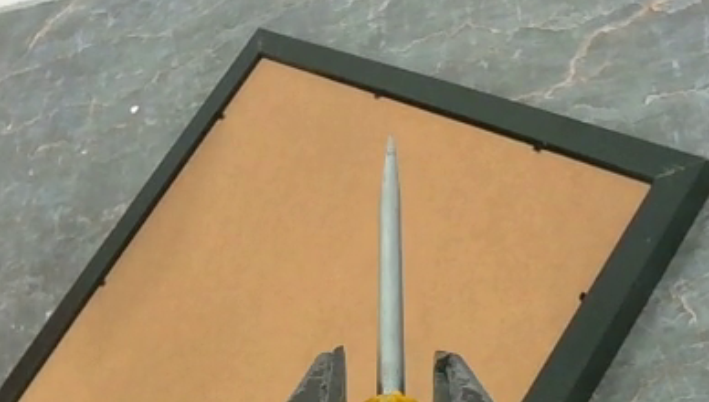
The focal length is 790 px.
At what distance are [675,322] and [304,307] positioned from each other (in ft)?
0.655

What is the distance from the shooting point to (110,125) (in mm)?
666

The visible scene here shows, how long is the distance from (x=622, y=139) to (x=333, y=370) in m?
0.309

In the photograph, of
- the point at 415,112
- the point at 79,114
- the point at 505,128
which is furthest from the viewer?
the point at 79,114

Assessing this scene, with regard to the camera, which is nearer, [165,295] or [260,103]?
[165,295]

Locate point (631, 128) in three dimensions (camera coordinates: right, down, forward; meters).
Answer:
(0.150, -0.039, 0.425)

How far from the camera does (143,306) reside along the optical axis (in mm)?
512

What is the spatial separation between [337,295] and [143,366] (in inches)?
5.43

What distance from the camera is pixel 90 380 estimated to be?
19.78 inches

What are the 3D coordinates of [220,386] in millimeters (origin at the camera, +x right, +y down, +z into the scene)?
(-76, 106, 449)

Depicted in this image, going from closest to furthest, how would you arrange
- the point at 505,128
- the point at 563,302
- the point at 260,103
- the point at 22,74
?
the point at 563,302 < the point at 505,128 < the point at 260,103 < the point at 22,74

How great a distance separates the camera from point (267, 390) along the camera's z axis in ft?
1.414

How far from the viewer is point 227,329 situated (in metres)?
0.468

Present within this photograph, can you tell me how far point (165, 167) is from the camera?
0.567 metres

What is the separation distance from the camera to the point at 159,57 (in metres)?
0.679

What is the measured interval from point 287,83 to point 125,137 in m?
0.171

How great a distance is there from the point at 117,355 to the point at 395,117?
0.230 metres

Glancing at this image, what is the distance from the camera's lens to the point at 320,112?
20.51 inches

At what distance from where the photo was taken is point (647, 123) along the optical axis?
1.384 feet

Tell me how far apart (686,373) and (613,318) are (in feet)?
0.134

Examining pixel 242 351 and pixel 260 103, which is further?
pixel 260 103

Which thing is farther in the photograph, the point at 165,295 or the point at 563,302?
the point at 165,295

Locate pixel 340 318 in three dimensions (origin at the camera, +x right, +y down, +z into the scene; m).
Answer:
(-0.007, 0.065, 0.431)
